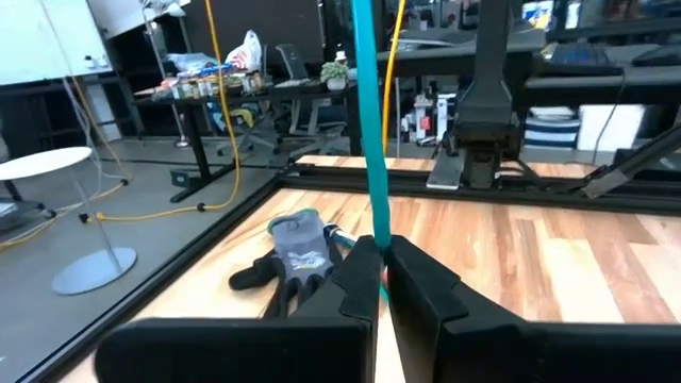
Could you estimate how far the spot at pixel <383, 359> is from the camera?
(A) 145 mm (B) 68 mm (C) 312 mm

C

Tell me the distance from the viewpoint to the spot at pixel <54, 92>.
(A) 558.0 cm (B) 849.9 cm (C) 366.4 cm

C

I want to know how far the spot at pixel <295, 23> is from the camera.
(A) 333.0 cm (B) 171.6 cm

A

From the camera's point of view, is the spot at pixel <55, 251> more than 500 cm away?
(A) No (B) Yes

A

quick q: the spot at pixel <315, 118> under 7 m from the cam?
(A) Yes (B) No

A

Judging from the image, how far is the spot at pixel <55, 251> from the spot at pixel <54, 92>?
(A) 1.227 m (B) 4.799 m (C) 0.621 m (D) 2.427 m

D

